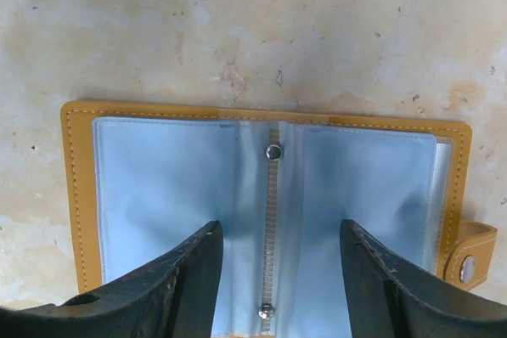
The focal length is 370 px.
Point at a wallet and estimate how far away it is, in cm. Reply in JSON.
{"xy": [174, 167], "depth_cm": 14.7}
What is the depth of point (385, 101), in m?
0.145
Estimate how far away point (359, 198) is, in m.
0.150
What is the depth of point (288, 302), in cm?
16.1
